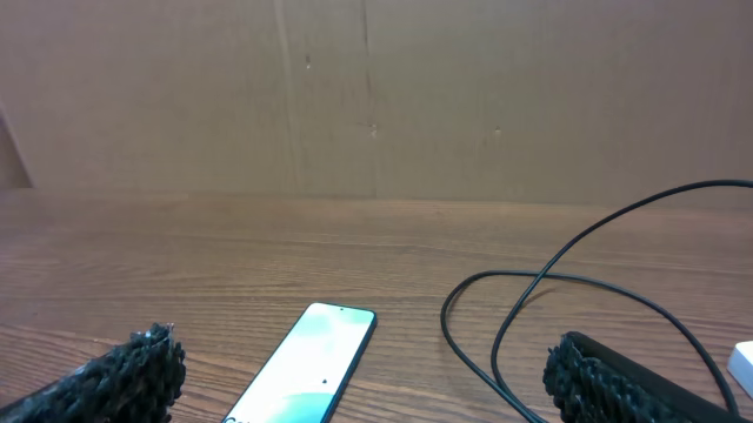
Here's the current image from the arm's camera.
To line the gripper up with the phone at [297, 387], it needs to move 6.2 centimetres to the left.
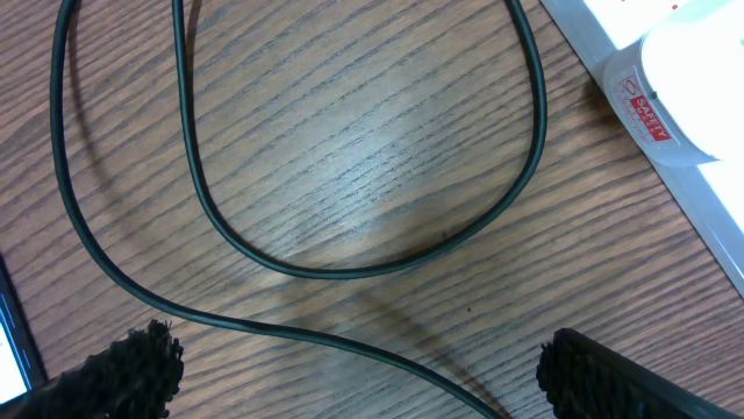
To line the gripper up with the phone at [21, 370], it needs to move 16.7 centimetres to the left.
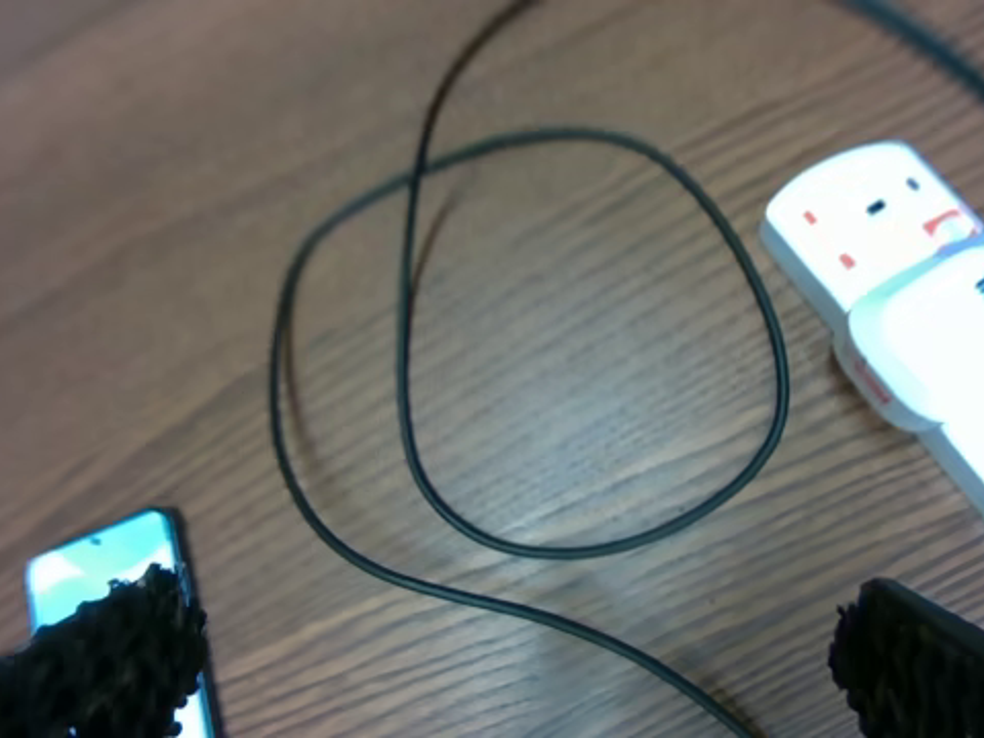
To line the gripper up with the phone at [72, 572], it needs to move 20.9 centimetres to the left.
